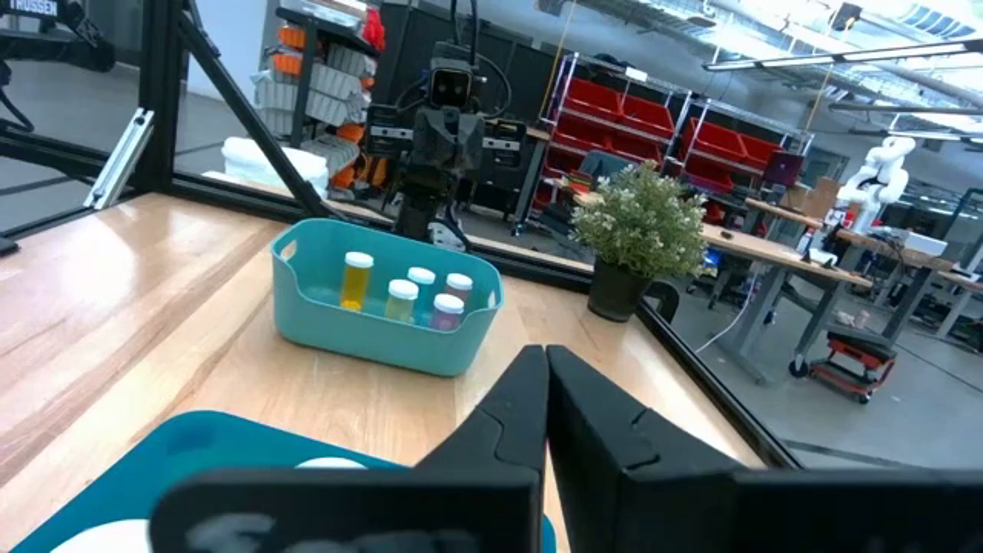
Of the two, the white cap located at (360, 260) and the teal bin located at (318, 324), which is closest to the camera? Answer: The teal bin
